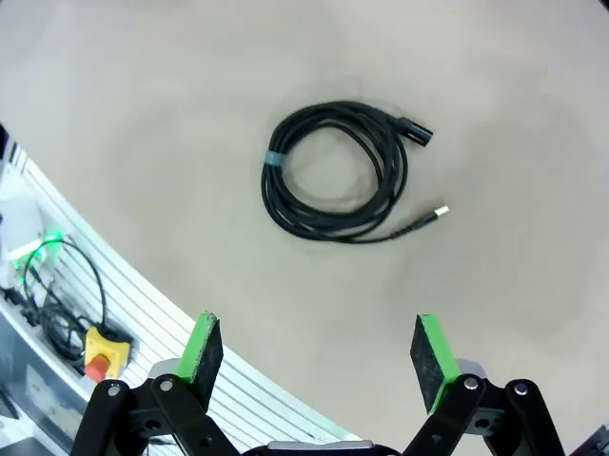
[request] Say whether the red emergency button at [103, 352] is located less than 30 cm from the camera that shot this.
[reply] Nope
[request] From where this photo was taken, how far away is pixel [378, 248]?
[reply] 31.7 cm
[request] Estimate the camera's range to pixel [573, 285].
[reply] 29.7 cm
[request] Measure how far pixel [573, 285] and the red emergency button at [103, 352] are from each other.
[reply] 70.7 cm
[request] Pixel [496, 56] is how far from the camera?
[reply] 25.9 cm
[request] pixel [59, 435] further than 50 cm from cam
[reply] Yep
